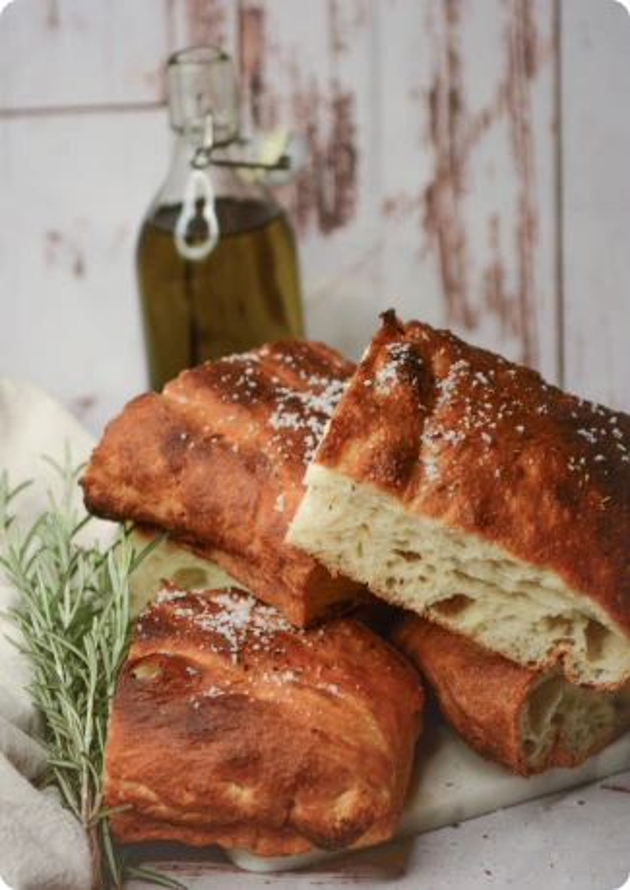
(1) Compute the depth of the metal wire bail clasp located at column 204, row 198 in camera coordinates.
Solution: Approx. 856mm.
(2) Give the depth of the focaccia bread located at column 256, row 730 relative to the camera.
Solution: Approx. 626mm.
(3) Work out how far the glass bottle located at column 214, row 233 is from the camera's viewpoint.
Solution: Approx. 851mm.
(4) Check: point column 537, row 115 nearer than 420mm to camera? Return a boolean.
Solution: False
(5) Depth estimate for point column 452, row 631, please.
Solution: Approx. 663mm.
(6) Under 500mm from the camera, point column 101, row 45? Return a boolean.
Solution: False
(7) What distance separates point column 408, row 569 from the camera?
Solution: Approx. 649mm.
